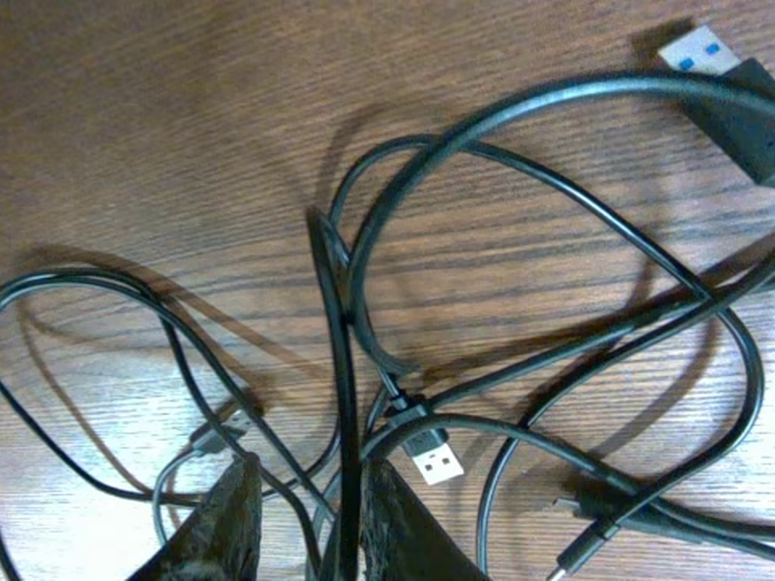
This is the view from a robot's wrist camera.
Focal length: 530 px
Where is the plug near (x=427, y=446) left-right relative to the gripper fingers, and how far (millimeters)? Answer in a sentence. The off-center distance of the plug near (x=427, y=446) from the gripper centerline is 37 millimeters to the right.
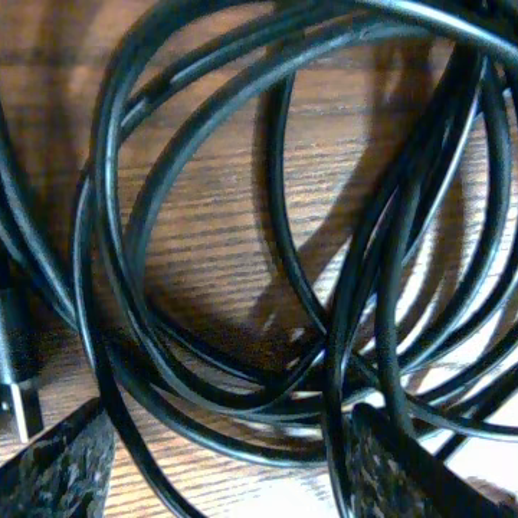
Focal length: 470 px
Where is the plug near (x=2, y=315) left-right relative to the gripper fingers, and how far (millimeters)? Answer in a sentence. The off-center distance of the plug near (x=2, y=315) from the gripper centerline is 39 millimeters to the left.
